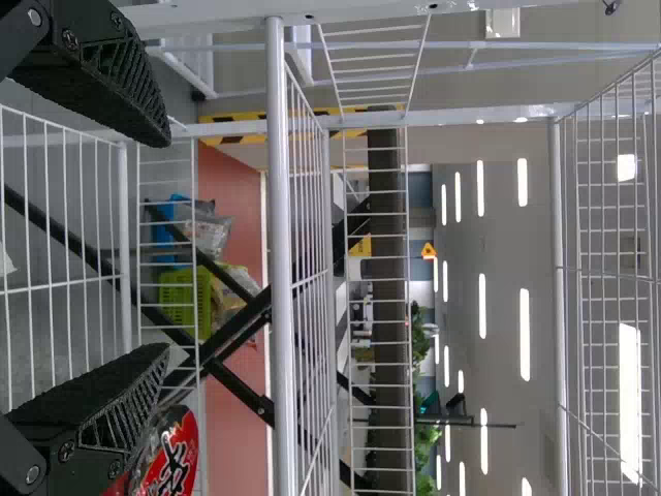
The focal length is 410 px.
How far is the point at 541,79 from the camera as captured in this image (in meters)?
1.423

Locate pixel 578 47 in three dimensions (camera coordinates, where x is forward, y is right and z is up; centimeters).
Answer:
(138.9, 86.2, 68.2)

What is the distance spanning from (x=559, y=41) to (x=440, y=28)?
1.361ft

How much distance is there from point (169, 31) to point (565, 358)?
516mm

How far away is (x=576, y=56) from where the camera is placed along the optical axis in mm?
1408

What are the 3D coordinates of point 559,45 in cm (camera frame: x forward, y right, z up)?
(139.1, 79.5, 68.7)

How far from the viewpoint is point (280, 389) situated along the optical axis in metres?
0.262

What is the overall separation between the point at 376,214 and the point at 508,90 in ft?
3.955

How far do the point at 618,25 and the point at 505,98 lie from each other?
43.8cm

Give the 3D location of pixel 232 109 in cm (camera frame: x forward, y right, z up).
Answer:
(161.1, -38.5, 53.8)

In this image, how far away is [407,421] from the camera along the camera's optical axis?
505 mm

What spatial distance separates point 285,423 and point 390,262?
29.3 centimetres

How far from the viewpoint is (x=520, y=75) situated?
1.434 meters

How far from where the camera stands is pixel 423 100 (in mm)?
1482

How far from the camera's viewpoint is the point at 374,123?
0.494 metres

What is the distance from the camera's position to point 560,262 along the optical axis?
47.3 cm

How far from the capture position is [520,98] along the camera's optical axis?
1434 mm
